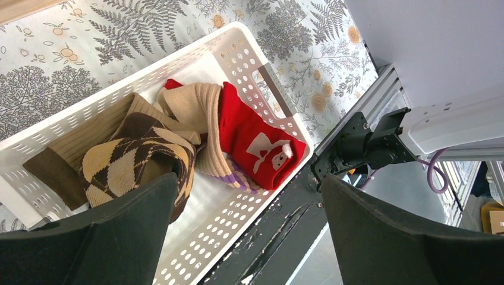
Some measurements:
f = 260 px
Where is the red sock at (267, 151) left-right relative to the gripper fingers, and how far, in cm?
2.2 right
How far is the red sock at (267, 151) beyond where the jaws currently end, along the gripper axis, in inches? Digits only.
5.8
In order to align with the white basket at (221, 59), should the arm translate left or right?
left
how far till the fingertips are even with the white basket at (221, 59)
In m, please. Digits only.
0.260
